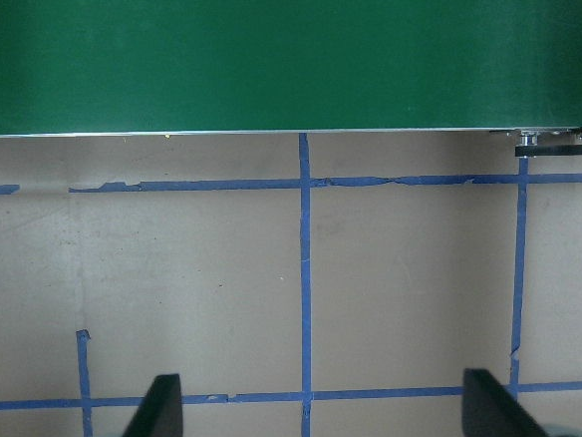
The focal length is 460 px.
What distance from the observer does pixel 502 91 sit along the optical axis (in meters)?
0.424

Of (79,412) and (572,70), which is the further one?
(79,412)

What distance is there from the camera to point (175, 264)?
504 mm

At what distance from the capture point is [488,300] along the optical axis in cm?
52.4

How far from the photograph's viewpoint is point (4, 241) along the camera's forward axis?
493 millimetres

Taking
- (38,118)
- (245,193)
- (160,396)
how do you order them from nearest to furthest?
(160,396) → (38,118) → (245,193)

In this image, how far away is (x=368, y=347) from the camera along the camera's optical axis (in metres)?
0.525

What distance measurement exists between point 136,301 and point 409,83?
1.187ft

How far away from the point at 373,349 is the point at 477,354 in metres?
0.121

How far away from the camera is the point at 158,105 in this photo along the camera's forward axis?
409mm

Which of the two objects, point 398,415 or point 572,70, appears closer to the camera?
point 572,70

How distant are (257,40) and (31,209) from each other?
0.985 feet

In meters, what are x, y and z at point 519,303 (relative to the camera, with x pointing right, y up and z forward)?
(0.260, -0.097, 0.527)

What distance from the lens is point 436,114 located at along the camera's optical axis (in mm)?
423

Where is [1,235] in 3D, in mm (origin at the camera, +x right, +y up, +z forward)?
(-311, -19, 492)

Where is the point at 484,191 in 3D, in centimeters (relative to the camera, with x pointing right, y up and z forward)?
(21.3, 3.0, 50.9)

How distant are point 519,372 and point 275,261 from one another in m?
0.311

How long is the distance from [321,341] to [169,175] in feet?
0.817

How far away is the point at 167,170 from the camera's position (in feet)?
1.612

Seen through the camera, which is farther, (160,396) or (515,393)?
(515,393)

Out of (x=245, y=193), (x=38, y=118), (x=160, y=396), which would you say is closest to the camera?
(x=160, y=396)

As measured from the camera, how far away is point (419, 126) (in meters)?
0.423

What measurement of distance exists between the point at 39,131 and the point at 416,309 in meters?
0.423
